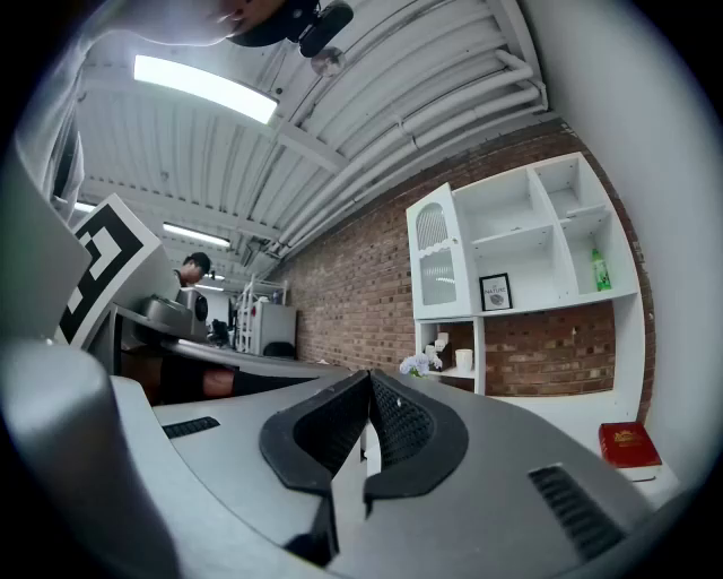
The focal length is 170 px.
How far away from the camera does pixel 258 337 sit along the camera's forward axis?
1945mm

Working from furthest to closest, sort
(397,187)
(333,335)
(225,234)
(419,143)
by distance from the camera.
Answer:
1. (225,234)
2. (333,335)
3. (397,187)
4. (419,143)

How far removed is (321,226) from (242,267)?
3178 mm

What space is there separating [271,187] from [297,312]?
71.56 inches

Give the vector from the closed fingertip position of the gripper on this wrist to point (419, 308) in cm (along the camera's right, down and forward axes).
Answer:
(26.2, 5.2, 70.3)

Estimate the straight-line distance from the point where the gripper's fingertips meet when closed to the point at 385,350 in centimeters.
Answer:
127.2

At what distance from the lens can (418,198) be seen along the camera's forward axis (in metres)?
1.302

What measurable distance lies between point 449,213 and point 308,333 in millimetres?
2079

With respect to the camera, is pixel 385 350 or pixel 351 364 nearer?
pixel 385 350

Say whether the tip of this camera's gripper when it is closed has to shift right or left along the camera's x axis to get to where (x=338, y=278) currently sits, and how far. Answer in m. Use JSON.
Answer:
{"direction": "left", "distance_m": 0.318}

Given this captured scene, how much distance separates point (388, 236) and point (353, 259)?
467mm

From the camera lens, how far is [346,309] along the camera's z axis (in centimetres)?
170.7

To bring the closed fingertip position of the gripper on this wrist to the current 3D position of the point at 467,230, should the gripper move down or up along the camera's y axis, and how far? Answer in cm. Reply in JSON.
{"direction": "up", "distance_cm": 34.0}

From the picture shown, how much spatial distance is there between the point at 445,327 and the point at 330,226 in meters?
1.921

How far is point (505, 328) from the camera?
0.753 metres

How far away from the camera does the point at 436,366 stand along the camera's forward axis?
63.8 centimetres

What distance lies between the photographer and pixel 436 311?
29.37 inches

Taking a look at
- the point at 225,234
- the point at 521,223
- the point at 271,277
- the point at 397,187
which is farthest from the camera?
the point at 271,277

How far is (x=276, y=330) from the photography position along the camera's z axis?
2131mm

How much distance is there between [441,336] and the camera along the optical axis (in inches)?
33.02

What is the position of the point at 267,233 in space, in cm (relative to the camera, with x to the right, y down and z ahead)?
(-177.6, -94.2, 270.1)

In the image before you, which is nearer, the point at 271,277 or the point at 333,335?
the point at 333,335

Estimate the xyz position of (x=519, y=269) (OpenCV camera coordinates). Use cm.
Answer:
(77.1, -8.6, 69.8)

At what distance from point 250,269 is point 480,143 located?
496.5 cm

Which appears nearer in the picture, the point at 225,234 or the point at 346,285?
the point at 346,285

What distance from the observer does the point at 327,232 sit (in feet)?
7.472

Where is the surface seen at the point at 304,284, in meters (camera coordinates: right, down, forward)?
(-0.950, -0.034, 2.485)
